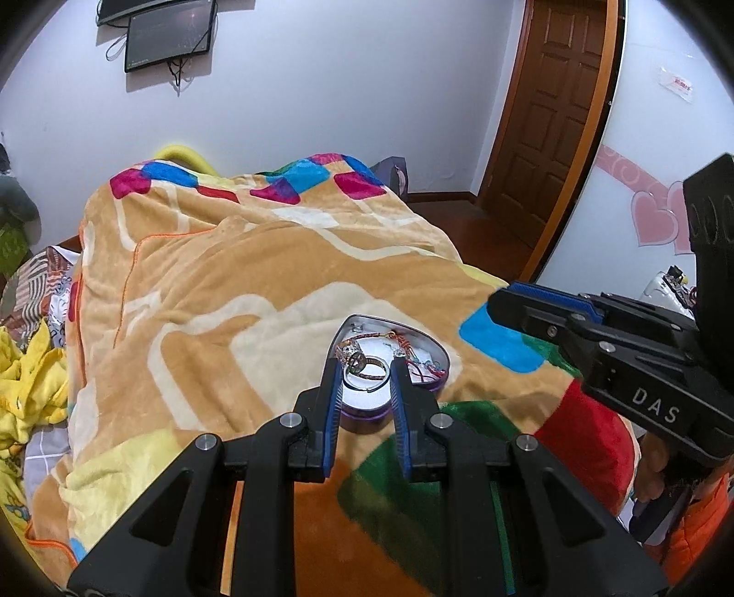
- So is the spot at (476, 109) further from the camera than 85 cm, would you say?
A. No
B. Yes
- B. Yes
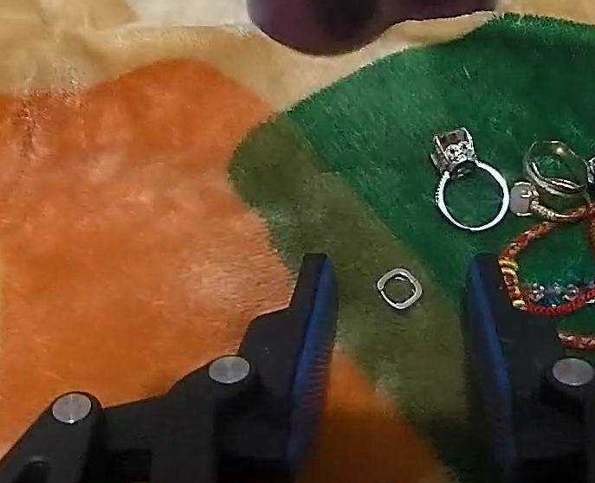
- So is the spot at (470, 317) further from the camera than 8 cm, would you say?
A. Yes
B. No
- A. Yes
